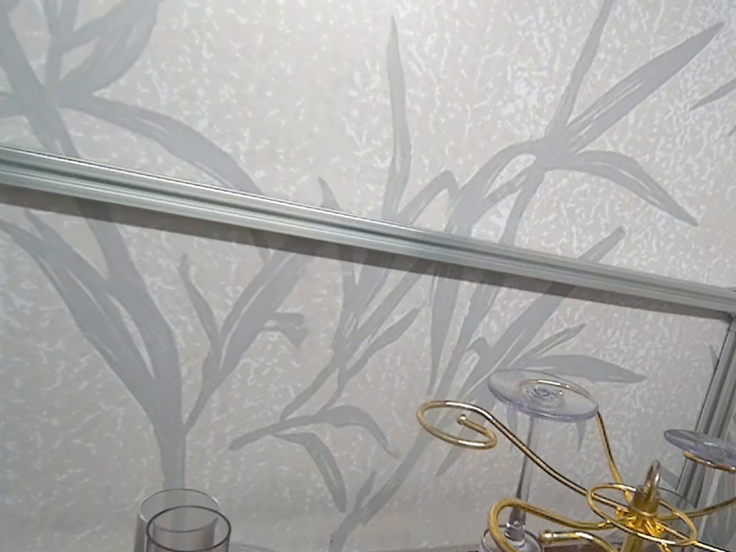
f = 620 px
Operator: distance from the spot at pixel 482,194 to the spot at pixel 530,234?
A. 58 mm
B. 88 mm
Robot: B
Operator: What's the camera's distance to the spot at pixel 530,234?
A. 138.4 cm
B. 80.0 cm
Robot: B
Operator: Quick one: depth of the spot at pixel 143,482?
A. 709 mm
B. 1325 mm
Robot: A
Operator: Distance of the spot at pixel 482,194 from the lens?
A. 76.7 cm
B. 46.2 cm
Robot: A
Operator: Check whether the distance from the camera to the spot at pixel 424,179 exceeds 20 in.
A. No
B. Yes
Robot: B
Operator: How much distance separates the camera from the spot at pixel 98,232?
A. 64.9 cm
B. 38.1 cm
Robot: A
